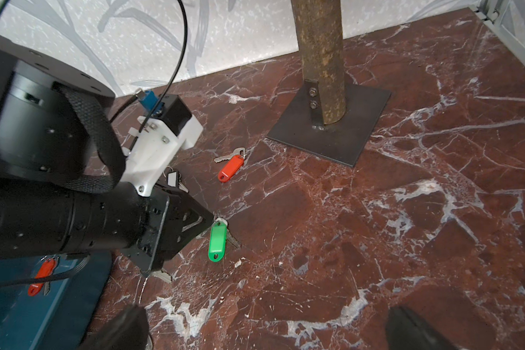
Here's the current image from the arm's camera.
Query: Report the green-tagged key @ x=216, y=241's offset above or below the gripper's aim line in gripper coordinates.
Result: 13.2 cm down
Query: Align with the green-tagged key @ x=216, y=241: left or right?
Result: left
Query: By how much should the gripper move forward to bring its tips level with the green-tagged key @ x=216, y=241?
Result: 18.9 cm
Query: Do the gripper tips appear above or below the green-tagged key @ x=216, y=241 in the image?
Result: below
